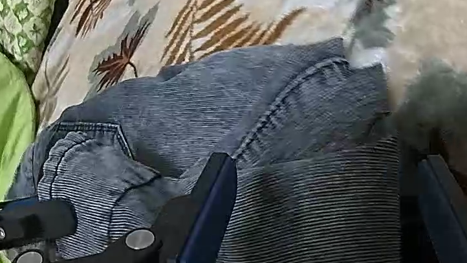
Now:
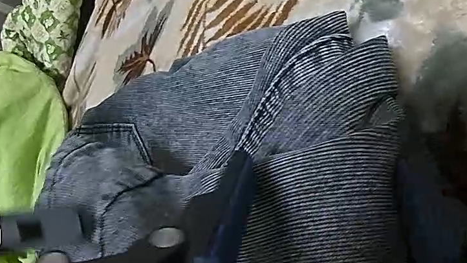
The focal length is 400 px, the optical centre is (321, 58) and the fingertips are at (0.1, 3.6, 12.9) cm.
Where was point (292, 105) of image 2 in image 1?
[298, 119]
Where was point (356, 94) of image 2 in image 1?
[359, 113]
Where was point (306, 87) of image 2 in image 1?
[312, 104]
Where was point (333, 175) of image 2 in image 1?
[342, 181]
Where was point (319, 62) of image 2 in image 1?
[324, 83]
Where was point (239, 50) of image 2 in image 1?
[237, 64]
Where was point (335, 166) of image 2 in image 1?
[343, 174]
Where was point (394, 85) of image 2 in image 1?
[387, 106]
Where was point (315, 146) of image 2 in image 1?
[324, 156]
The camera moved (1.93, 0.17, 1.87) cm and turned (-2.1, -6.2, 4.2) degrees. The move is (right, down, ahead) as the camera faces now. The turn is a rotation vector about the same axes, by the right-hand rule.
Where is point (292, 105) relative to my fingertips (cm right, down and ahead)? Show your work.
Same point in image 1: (298, 119)
Lens distortion: small
With the camera's turn undone = (298, 119) rotated by (2.1, 6.2, -4.2) degrees = (345, 104)
Shift in x = 345 - 292 = 53 px
Pixels from centre = 345 - 321 = 24 px
Depth = (focal length · move right - pixels from centre · move ahead) / shift = (400 · 1.93 - 24 · 1.87) / 53 = (772 - 44.88) / 53 = 727.12 / 53 = 13.7 cm
Right of the camera = (x - centre x) · depth / focal length = (292 - 321) · 13.7 / 400 = -1.0 cm
Down from the camera = (y - centre y) · depth / focal length = (105 - 58) · 13.7 / 400 = 1.6 cm
From the fingertips = (right, down, depth) - fingertips = (-1.0, 1.6, 13.7) - (0.1, 3.6, 12.9) = (-1.1, -2.0, 0.8) cm
Between the fingers? maybe
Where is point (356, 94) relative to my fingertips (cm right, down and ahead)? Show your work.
Same point in image 1: (359, 113)
Lens distortion: small
With the camera's turn undone = (359, 113) rotated by (2.1, 6.2, -4.2) degrees = (406, 94)
Shift in x = 406 - 356 = 50 px
Pixels from centre = 406 - 321 = 85 px
Depth = (focal length · move right - pixels from centre · move ahead) / shift = (400 · 1.93 - 85 · 1.87) / 50 = (772 - 158.95) / 50 = 613.05 / 50 = 12.3 cm
Right of the camera = (x - centre x) · depth / focal length = (356 - 321) · 12.3 / 400 = 1.1 cm
Down from the camera = (y - centre y) · depth / focal length = (94 - 58) · 12.3 / 400 = 1.1 cm
From the fingertips = (right, down, depth) - fingertips = (1.1, 1.1, 12.3) - (0.1, 3.6, 12.9) = (1.0, -2.5, -0.6) cm
Between the fingers? no
